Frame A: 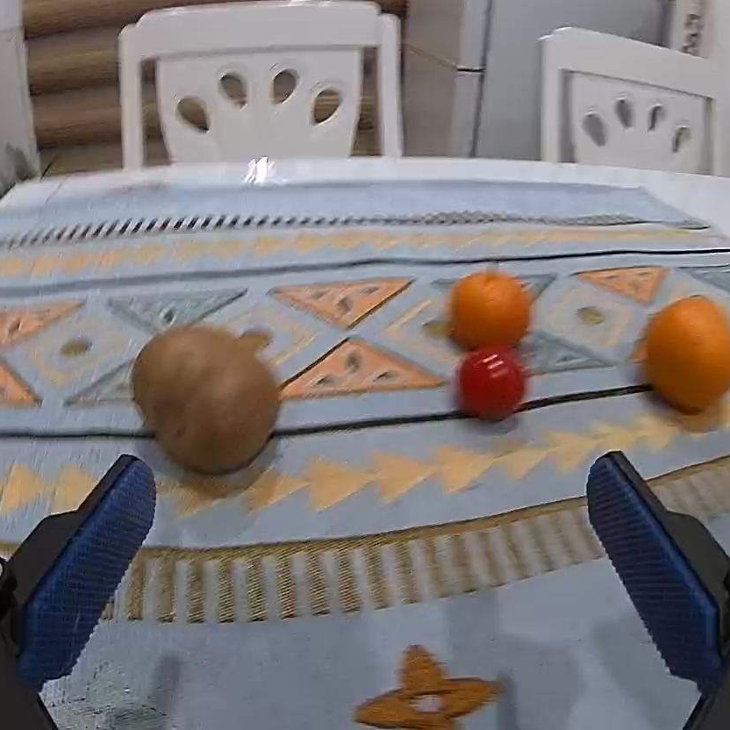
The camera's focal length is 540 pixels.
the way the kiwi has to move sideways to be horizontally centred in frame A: right.
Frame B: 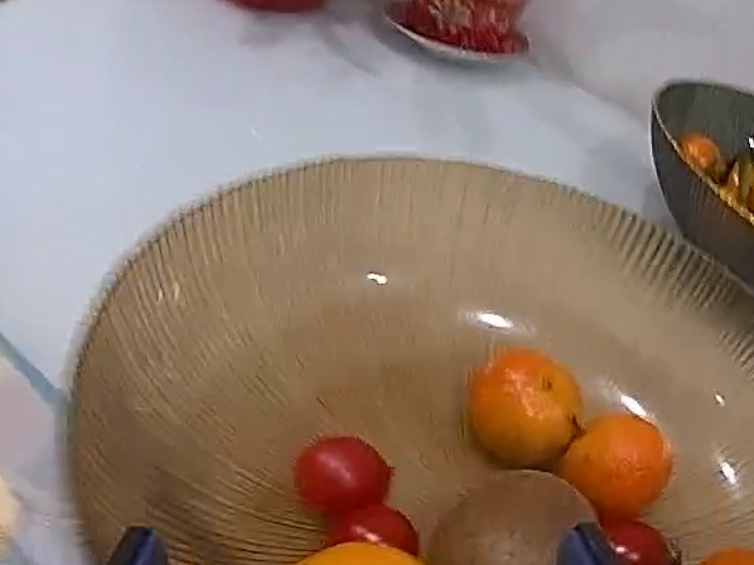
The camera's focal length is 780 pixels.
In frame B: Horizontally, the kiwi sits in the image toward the right.
